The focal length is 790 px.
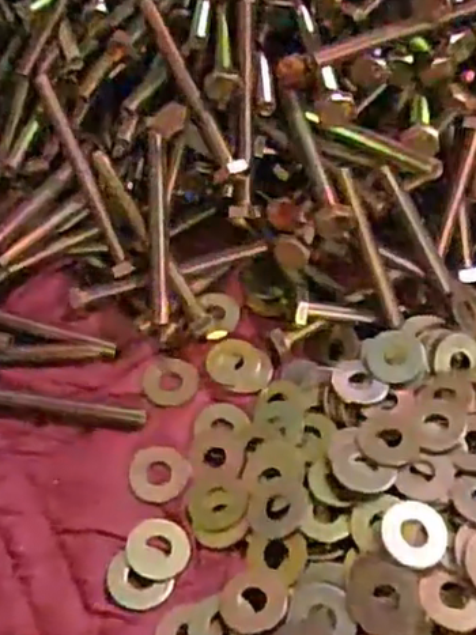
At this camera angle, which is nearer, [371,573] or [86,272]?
[371,573]

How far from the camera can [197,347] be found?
369 millimetres

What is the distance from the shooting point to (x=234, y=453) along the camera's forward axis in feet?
1.109

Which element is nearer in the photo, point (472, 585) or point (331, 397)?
point (472, 585)

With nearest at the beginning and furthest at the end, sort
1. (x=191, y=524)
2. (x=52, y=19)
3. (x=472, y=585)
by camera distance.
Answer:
(x=472, y=585) → (x=191, y=524) → (x=52, y=19)

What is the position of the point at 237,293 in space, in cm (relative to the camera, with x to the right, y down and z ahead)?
(0.0, -1.2, 38.6)

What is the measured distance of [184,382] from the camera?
1.184ft

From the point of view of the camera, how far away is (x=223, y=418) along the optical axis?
353 millimetres

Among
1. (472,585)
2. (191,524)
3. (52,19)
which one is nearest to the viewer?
(472,585)

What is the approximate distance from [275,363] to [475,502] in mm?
106

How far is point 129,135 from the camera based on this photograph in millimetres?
385

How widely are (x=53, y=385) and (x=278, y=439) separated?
0.104 meters

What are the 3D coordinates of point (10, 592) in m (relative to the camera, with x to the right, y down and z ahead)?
(-0.085, 0.101, 0.304)

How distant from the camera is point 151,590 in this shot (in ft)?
1.003

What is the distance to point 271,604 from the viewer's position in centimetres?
29.8

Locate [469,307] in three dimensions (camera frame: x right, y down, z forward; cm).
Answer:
(10.7, -0.5, 36.4)

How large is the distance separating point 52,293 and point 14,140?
0.100 m

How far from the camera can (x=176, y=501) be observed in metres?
0.329

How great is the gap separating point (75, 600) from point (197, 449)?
3.00 inches

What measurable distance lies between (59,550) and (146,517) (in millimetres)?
35

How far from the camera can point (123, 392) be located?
1.171 ft

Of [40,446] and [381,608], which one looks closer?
[381,608]

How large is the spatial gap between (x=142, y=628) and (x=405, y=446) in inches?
4.79
